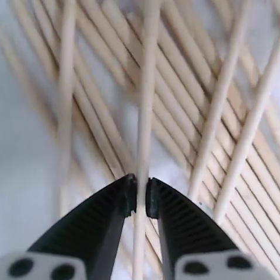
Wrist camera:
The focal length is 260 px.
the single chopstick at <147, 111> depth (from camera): 12.9 cm
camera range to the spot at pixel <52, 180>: 14.4 cm
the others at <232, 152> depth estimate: 13.9 cm
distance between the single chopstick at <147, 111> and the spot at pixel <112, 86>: 2.1 cm
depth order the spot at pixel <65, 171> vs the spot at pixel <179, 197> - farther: the spot at pixel <65, 171>
